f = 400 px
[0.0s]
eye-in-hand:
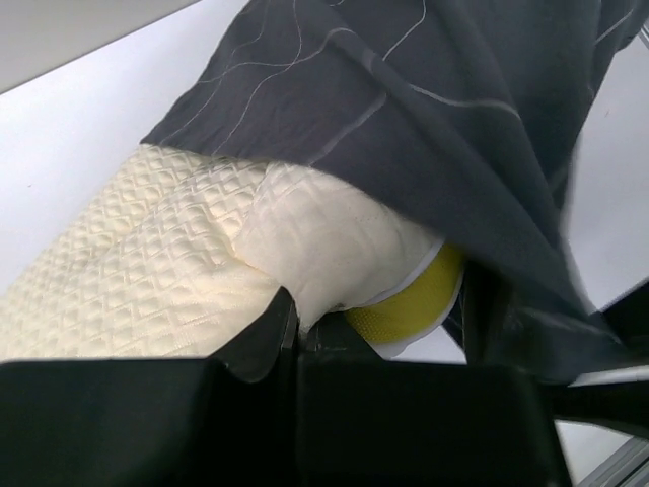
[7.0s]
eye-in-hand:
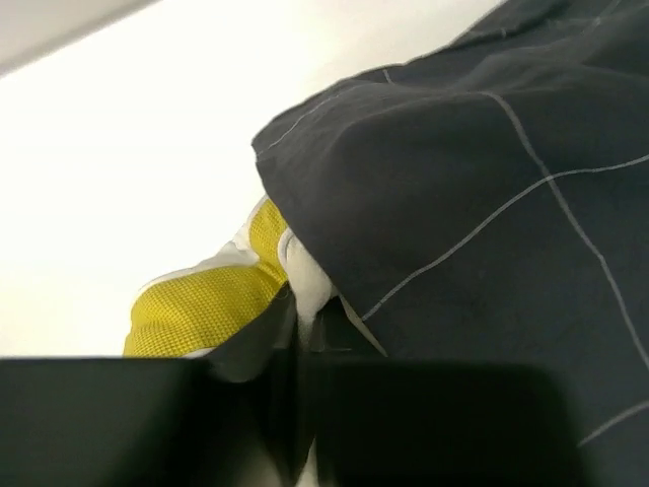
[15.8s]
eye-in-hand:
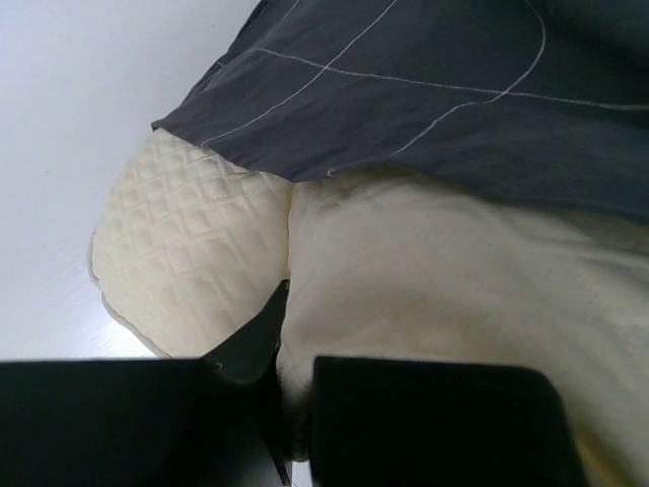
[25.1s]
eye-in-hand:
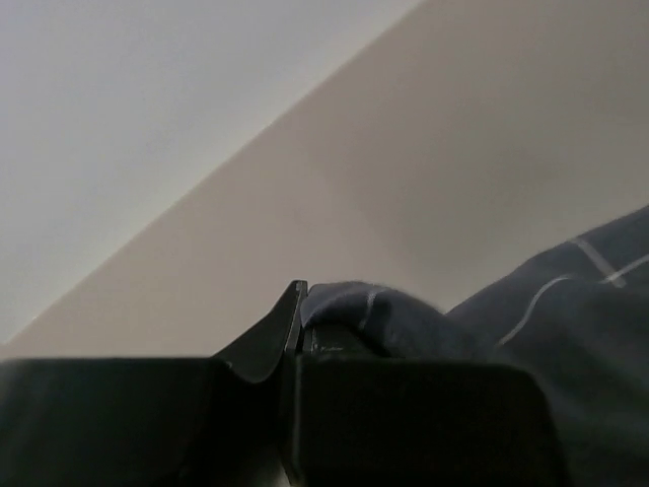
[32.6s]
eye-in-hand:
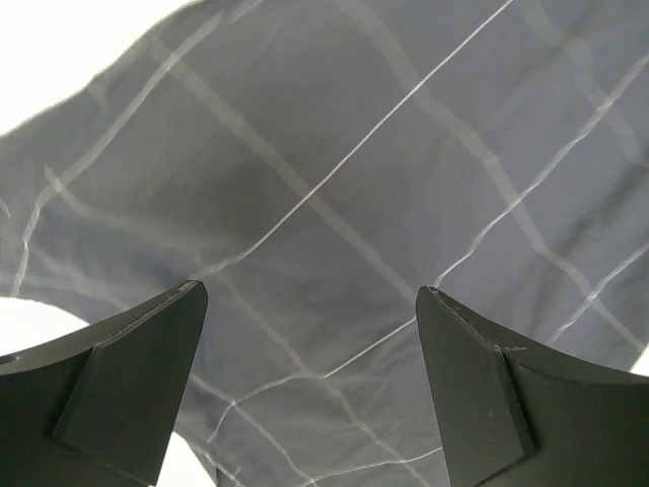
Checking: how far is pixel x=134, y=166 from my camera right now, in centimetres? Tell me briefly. Approximately 24 centimetres.
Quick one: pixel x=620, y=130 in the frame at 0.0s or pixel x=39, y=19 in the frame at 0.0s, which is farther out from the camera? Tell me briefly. Pixel x=620, y=130 in the frame at 0.0s is further away.
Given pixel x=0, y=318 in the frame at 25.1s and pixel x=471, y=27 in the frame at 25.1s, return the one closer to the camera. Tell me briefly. Pixel x=471, y=27 in the frame at 25.1s is closer to the camera.
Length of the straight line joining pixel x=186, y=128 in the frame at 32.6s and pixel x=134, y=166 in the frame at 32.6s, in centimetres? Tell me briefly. Roughly 4 centimetres in a straight line.
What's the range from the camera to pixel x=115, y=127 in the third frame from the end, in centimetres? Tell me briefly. It's about 31 centimetres away.
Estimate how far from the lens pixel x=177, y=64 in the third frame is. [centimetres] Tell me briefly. 31 centimetres, roughly.
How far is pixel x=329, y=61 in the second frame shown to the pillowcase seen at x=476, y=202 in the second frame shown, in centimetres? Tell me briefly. Best guess: 13 centimetres.
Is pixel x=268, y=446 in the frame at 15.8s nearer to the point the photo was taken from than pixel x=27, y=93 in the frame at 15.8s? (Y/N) Y
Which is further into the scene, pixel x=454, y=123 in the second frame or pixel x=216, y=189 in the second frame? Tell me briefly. Probably pixel x=216, y=189 in the second frame.
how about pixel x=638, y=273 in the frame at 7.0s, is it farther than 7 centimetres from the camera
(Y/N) Y
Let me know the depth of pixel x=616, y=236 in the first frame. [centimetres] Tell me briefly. The depth is 47 centimetres.
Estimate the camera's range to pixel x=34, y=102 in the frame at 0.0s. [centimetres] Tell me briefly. Approximately 41 centimetres.
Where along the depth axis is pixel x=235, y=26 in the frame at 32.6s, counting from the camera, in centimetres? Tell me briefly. Roughly 24 centimetres from the viewpoint.
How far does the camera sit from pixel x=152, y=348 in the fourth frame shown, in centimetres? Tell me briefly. About 60 centimetres from the camera.
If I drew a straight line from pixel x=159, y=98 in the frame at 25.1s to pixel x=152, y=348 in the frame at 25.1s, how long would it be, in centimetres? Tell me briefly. Close to 36 centimetres.
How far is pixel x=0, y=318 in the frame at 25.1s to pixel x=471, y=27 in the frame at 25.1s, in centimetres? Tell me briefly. Just about 74 centimetres.
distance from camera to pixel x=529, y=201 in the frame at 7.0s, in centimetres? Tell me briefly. It's roughly 16 centimetres from the lens.
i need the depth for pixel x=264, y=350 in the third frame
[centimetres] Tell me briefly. Its depth is about 8 centimetres.
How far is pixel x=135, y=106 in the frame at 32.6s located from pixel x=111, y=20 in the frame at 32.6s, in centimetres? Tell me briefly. Just about 5 centimetres.
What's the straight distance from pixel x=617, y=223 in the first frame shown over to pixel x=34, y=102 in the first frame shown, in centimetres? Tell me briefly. Around 68 centimetres.
